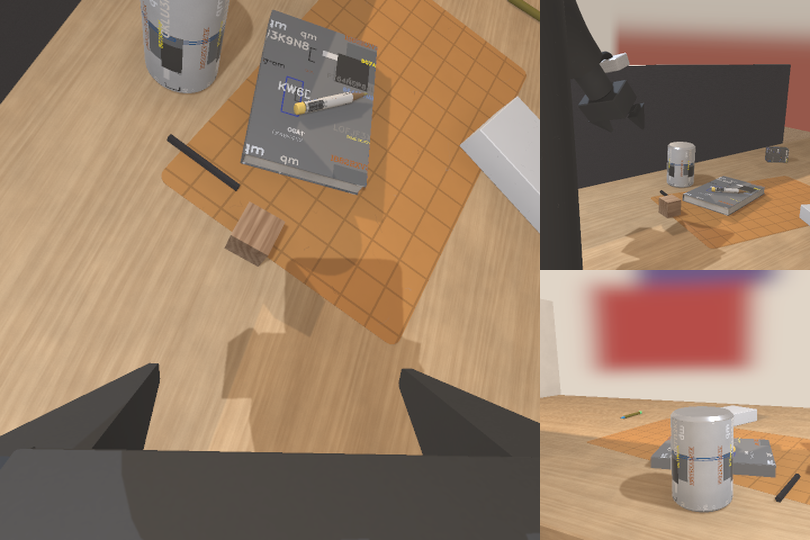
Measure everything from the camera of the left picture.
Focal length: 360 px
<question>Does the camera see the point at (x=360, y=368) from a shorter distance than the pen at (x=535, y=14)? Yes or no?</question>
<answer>yes</answer>
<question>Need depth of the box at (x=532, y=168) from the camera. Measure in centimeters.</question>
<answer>42.3 cm</answer>
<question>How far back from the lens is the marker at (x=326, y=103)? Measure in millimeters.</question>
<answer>374 mm</answer>
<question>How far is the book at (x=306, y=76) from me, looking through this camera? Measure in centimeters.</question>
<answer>38.9 cm</answer>
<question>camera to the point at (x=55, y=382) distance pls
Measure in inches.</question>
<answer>10.7 in</answer>
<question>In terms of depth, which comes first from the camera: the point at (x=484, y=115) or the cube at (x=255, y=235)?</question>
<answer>the cube at (x=255, y=235)</answer>
